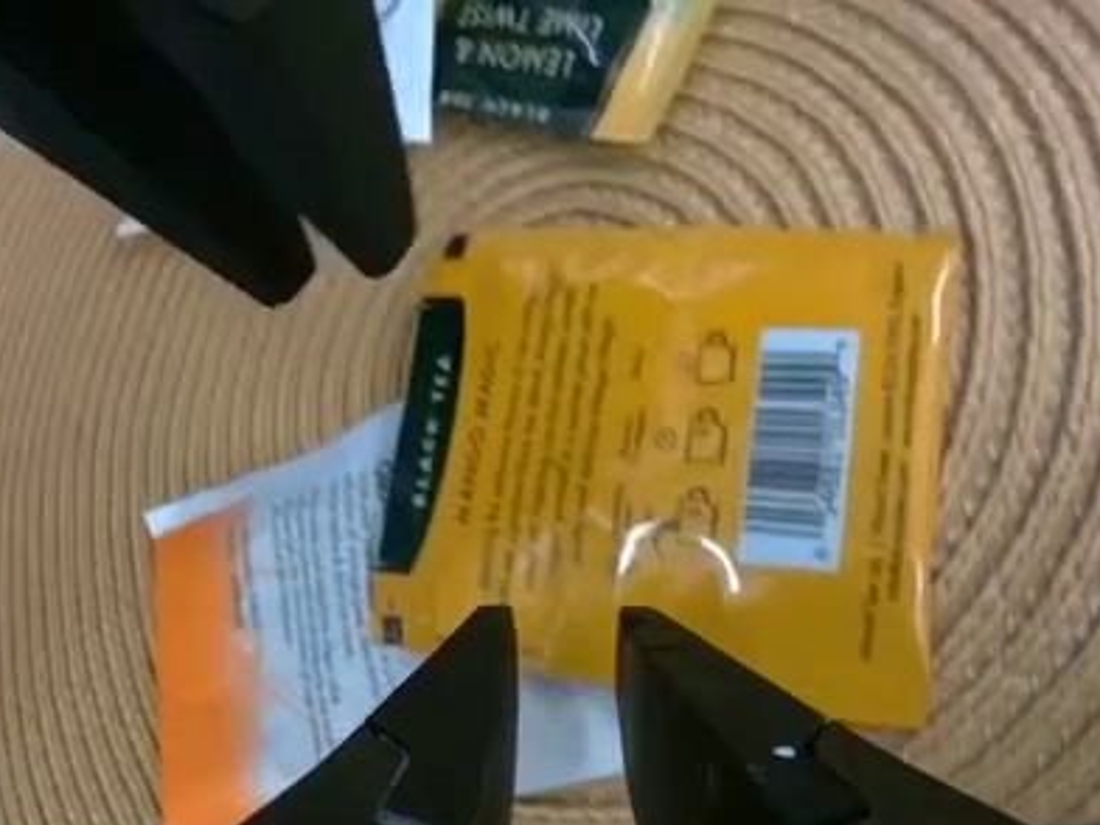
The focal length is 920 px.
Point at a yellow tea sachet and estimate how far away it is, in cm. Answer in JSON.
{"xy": [672, 453], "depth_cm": 12.3}
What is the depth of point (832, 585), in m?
0.112
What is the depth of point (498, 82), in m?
0.157
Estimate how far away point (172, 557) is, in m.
0.169
